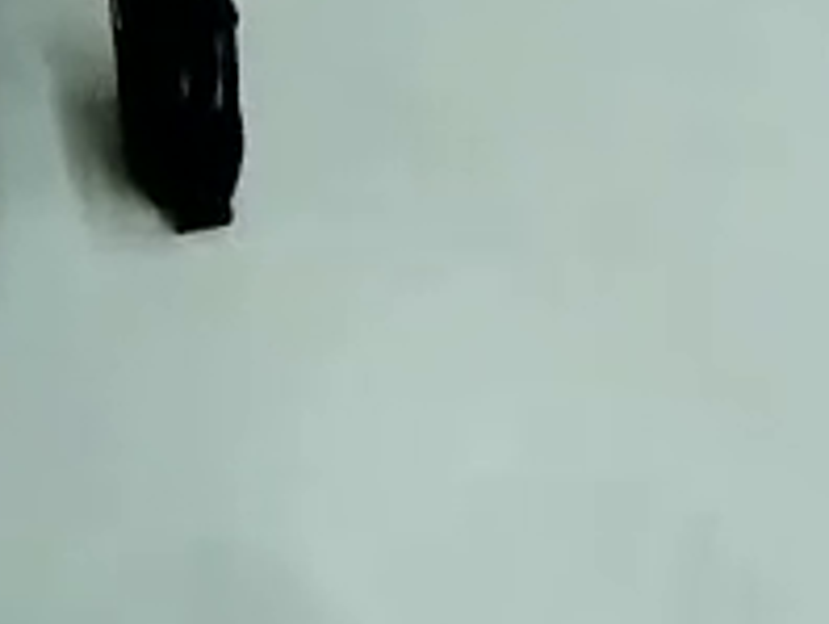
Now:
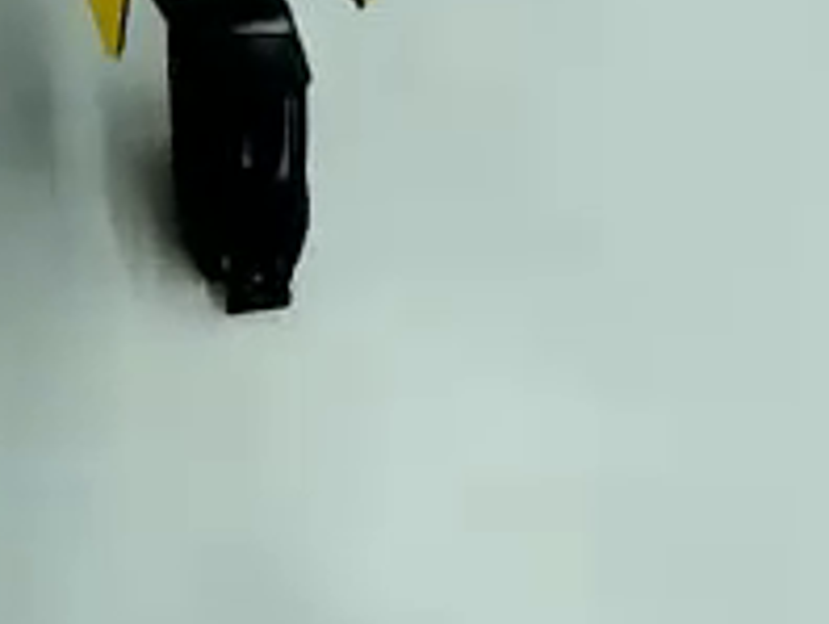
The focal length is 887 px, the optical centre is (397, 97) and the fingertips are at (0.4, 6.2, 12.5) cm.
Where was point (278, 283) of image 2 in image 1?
[220, 201]
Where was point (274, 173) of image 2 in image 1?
[210, 103]
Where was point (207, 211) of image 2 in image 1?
[149, 145]
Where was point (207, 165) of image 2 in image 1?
[149, 101]
